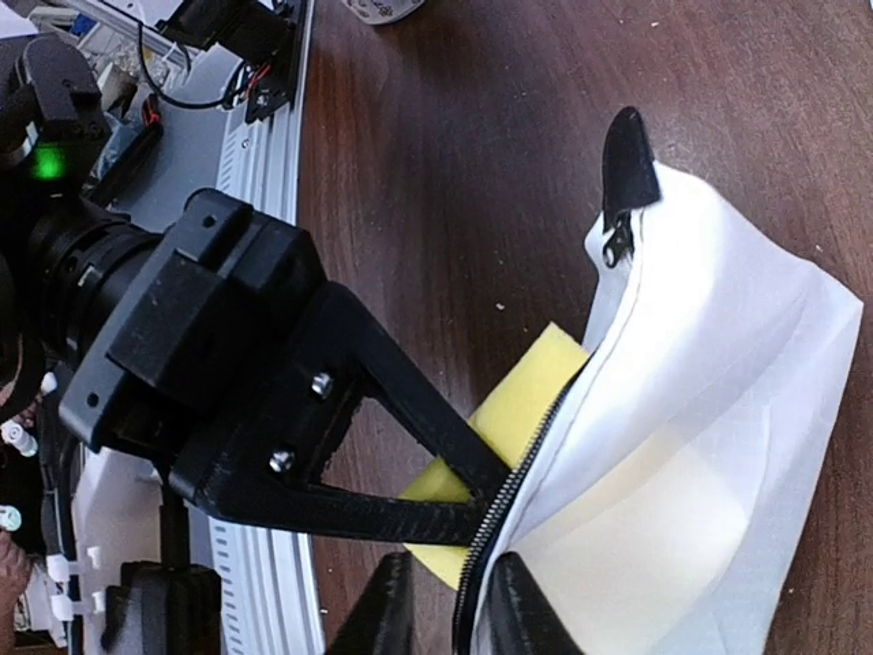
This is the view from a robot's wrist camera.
[request] To give the white zip pouch at <664, 504> more sideways clearance from the yellow sponge block at <508, 419>, which way should the white zip pouch at <664, 504> be slid in the image, left or right?
[reply] Right.
[request] Shifting my gaze from the yellow sponge block at <508, 419> to the white zip pouch at <664, 504> in this shot, do my eyes move left or right?
[reply] Right.
